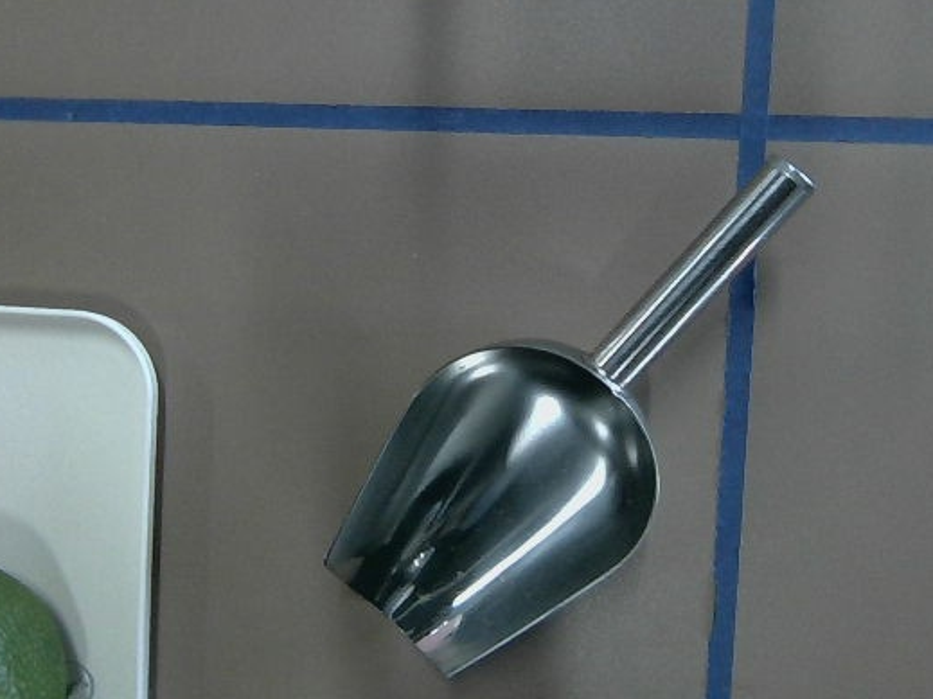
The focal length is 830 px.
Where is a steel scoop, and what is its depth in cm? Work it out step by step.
Position in the image: (507, 493)
Edge pixels: (391, 617), (799, 172)
Size in pixels = √((799 − 391)² + (617 − 172)²) = 604 px
Real size ≈ 23.2 cm
Distance = focal length × real size / size in pixels = 830 × 23.2 / 604 = 31.9 cm
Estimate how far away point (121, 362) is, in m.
0.360
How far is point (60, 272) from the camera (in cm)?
36.5
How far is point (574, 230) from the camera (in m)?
0.338
